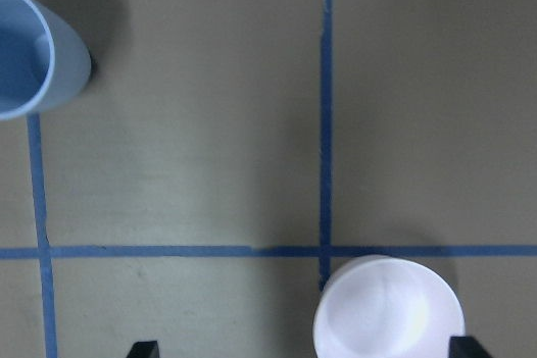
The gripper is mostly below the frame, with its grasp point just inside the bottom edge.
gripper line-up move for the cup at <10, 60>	20.8 cm left, then 12.5 cm up
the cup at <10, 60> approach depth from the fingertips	21.6 cm
